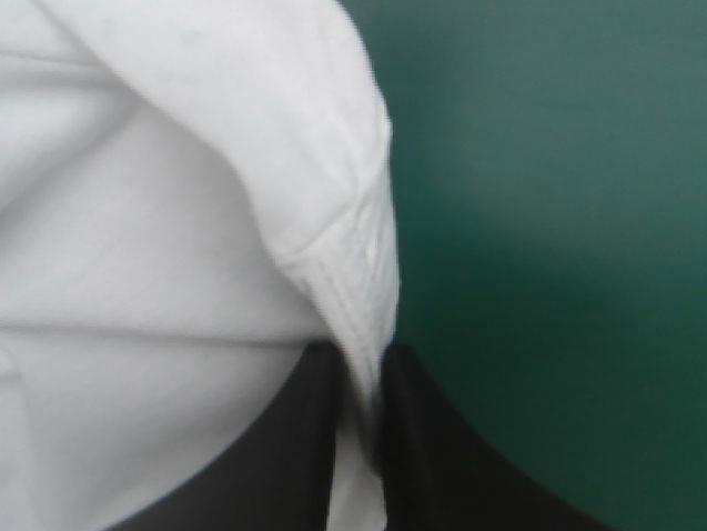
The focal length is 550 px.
Would you say pixel (x=637, y=182) sits under 6 cm away from the camera?
[a] No
[b] Yes
=> a
please estimate depth for pixel (x=653, y=263)
[a] 11 cm
[b] 22 cm
=> a
How far away from the viewer does pixel (x=198, y=49) sit?
[a] 9 cm
[b] 5 cm
[c] 17 cm
[d] 3 cm
=> a
If you stretched a string from pixel (x=198, y=49) straight to pixel (x=653, y=263), how long would it be?
[a] 4 cm
[b] 9 cm
[c] 6 cm
=> b
For this image, is pixel (x=583, y=102) less than 12 cm away from the camera?
[a] No
[b] Yes
=> b
